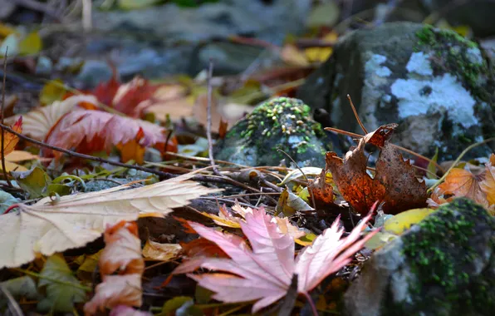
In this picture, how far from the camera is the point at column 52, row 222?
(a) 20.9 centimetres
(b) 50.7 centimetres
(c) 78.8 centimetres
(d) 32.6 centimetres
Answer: (d) 32.6 centimetres
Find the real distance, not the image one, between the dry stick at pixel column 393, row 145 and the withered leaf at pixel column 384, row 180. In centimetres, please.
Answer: 2.0 centimetres
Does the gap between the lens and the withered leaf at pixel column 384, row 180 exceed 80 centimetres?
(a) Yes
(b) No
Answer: (b) No
